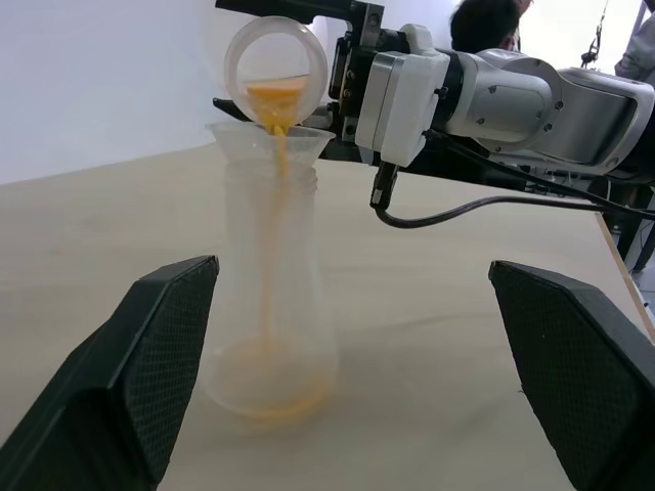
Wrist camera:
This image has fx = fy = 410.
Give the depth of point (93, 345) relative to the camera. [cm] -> From where the picture was taken, point (93, 345) is about 6.1 centimeters away.
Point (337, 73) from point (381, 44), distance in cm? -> The direct distance between point (337, 73) and point (381, 44) works out to 2.5 centimeters.
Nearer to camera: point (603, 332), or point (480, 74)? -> From the camera's viewpoint, the closer of point (603, 332) and point (480, 74) is point (603, 332).
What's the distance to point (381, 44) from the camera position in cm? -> Relative to the camera, point (381, 44) sits at a depth of 19.3 centimeters.
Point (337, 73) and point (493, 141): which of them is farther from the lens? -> Out of point (337, 73) and point (493, 141), the one further from the camera is point (493, 141).
